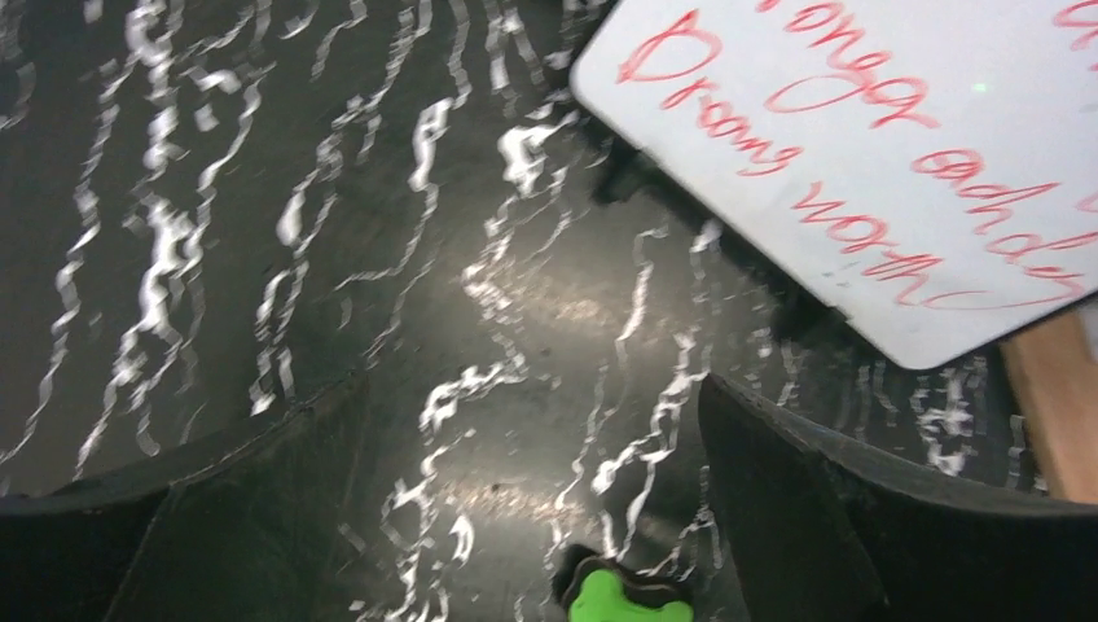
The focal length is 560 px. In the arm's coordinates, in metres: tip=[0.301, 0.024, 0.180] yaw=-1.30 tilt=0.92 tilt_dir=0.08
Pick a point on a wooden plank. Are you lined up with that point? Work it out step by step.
Wooden plank: pixel (1046, 353)
Where the gripper would land if lowered vertically: (459, 354)
Error right in the image ≈ 0.422 m
Error up in the image ≈ -0.001 m
Image right, in the arm's axes = (cos(yaw), sin(yaw)) = (cos(-1.30), sin(-1.30)) = (0.267, -0.964)
Image up, in the arm's axes = (-sin(yaw), cos(yaw)) = (0.964, 0.267)
Move = error right × image right + error up × image up = 0.422 × (0.267, -0.964) + (-0.001) × (0.964, 0.267) = (0.112, -0.407) m
Goal = tip + move = (0.301, 0.024) + (0.112, -0.407) = (0.413, -0.383) m
Length of the move = √(0.112² + (-0.407)²) = 0.422 m
Lined up (within 0.02 m)? 0.422 ≥ 0.02, so no
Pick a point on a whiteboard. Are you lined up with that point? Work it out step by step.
Whiteboard: pixel (874, 126)
Where the gripper would land if lowered vertically: (459, 354)
Error right in the image ≈ 0.193 m
Error up in the image ≈ 0.116 m
Image right, in the arm's axes = (cos(yaw), sin(yaw)) = (cos(-1.30), sin(-1.30)) = (0.267, -0.964)
Image up, in the arm's axes = (-sin(yaw), cos(yaw)) = (0.964, 0.267)
Move = error right × image right + error up × image up = 0.193 × (0.267, -0.964) + 0.116 × (0.964, 0.267) = (0.163, -0.155) m
Goal = tip + move = (0.301, 0.024) + (0.163, -0.155) = (0.464, -0.131) m
Length of the move = √(0.163² + (-0.155)²) = 0.225 m
Lined up (within 0.02 m)? 0.225 ≥ 0.02, so no
